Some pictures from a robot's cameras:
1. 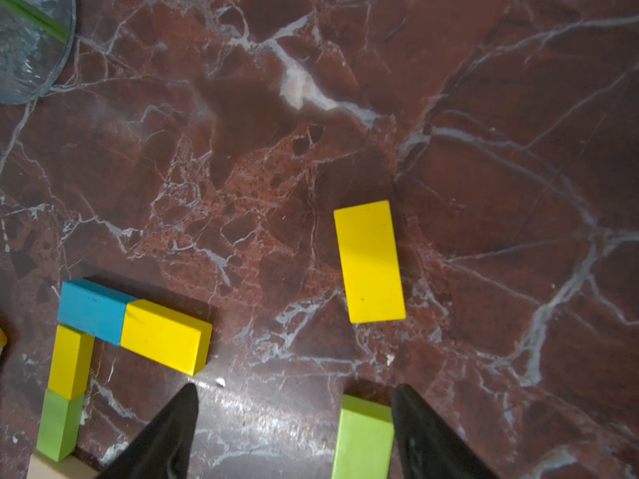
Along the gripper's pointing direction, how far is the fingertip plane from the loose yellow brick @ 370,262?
6.6 cm
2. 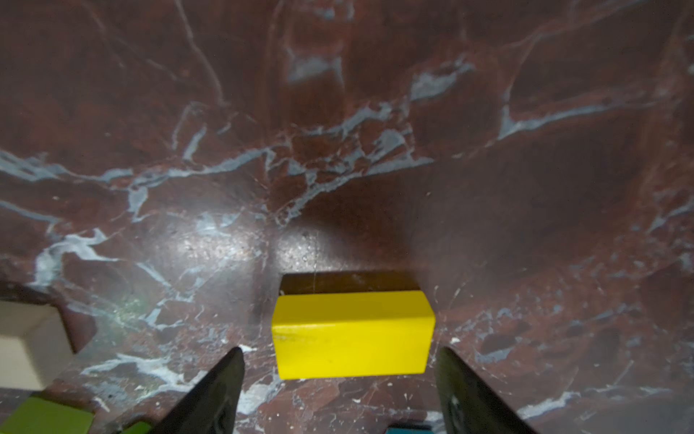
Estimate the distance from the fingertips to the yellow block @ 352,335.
1.1 cm
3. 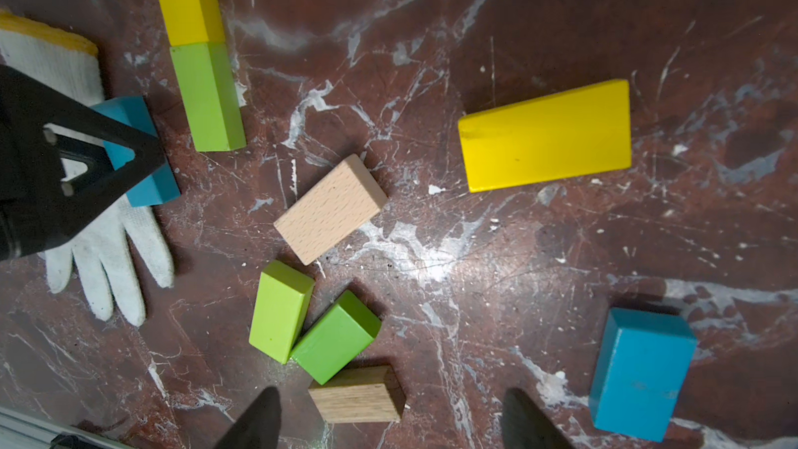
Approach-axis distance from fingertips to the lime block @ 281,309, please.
9.5 cm
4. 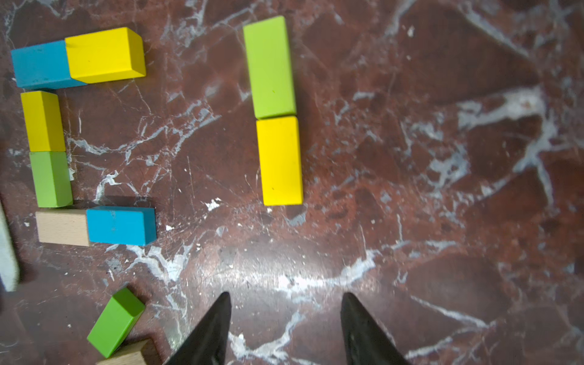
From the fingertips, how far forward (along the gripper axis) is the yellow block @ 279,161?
8.1 cm
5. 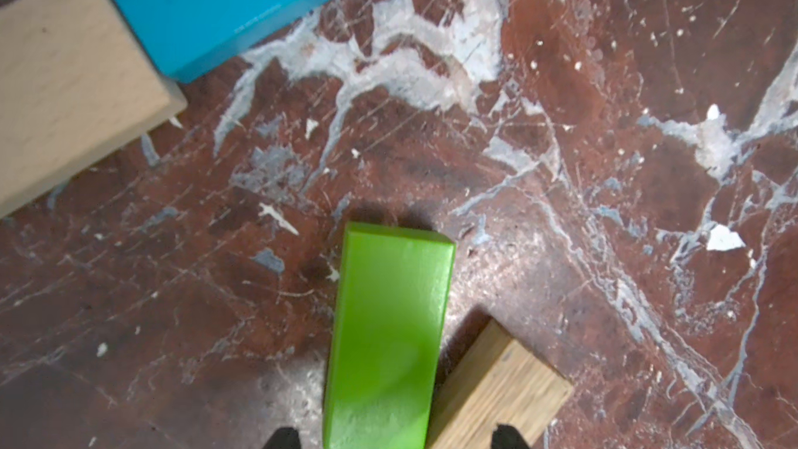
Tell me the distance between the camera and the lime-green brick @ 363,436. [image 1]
15.1 cm
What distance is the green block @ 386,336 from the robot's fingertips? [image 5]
2.5 cm
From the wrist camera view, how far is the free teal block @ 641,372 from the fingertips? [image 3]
12.9 cm
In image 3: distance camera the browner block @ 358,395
21.2 cm
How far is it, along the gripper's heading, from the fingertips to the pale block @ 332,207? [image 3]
9.0 cm
